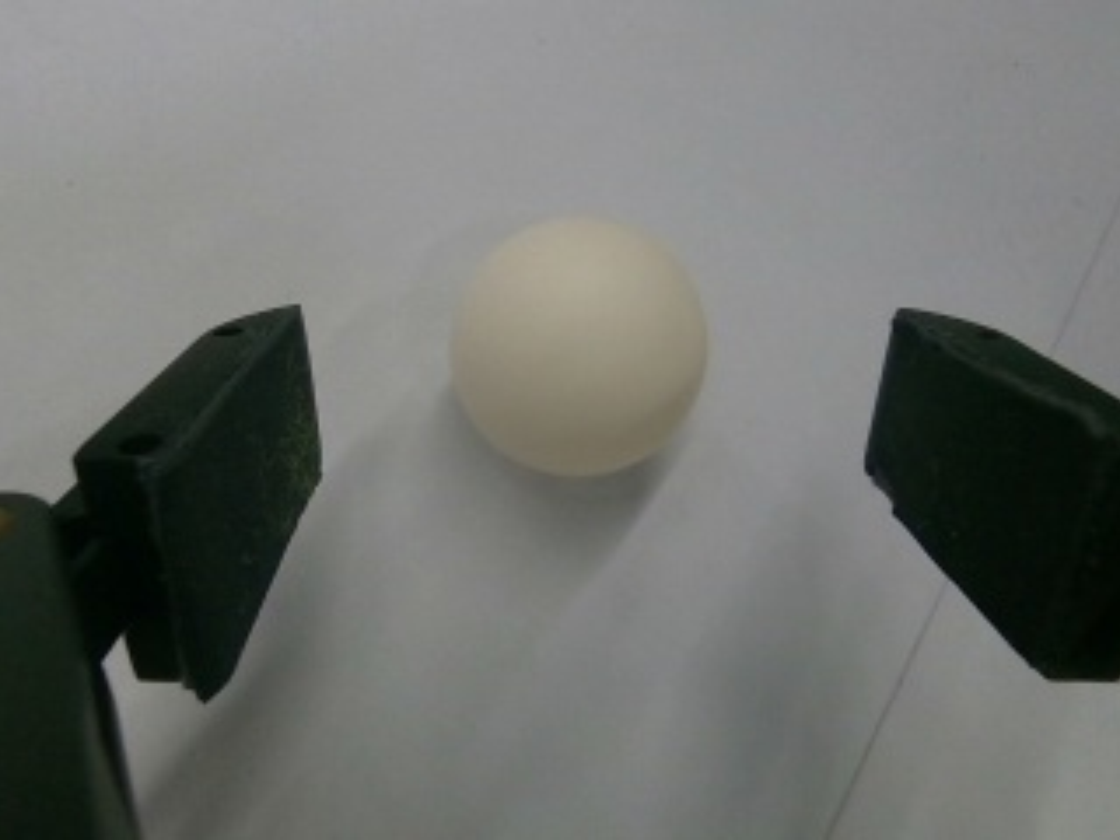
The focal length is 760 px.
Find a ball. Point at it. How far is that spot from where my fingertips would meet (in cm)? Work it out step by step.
Where the fingertips would meet: at (578, 386), depth ≈ 10.8 cm
Ball: at (582, 348), depth ≈ 10.3 cm
Forward = object depth − fingertip depth = 10.3 − 10.8 = -0.5 cm
Right of the fingertips ≈ 0.0 cm
Down from the fingertips ≈ -0.5 cm
Total distance = √(forward² + right² + down²) = √((-0.5)² + 0.0² + (-0.5)²) = 0.7 cm
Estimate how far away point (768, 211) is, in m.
0.170
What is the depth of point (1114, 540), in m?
0.071
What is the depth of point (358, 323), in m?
0.135
